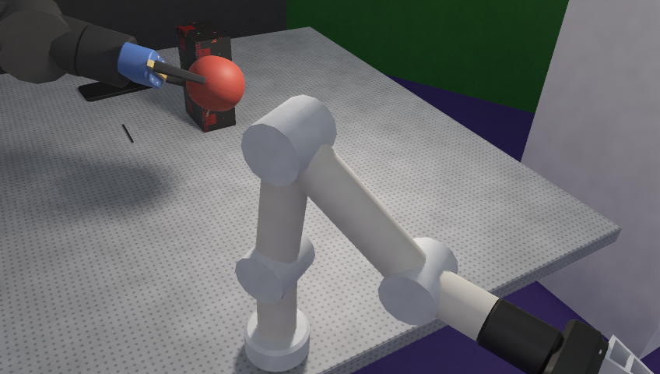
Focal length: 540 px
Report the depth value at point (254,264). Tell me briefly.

About 51.3 centimetres from the camera.

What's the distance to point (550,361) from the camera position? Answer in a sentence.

It's roughly 42.2 centimetres from the lens.

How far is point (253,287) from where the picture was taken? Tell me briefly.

Depth: 53.3 centimetres.

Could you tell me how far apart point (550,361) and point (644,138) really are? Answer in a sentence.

My estimate is 136.3 centimetres.

